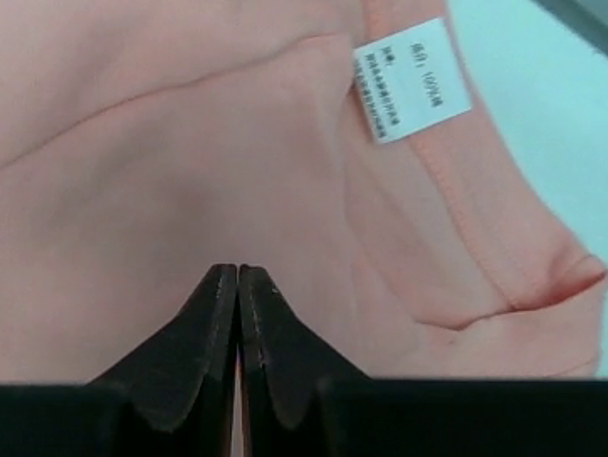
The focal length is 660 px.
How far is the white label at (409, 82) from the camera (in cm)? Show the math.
Physical span ≈ 2.6 cm
Opposite edges: (393, 35), (425, 126)
Span in the image = sqrt((425 - 393)^2 + (126 - 35)^2) = 96 px
Distance = focal length * physical span / span in the image = 660 * 2.6 / 96 = 17.9 cm
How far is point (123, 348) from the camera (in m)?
0.15
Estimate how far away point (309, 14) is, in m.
0.17
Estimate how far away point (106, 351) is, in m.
0.15
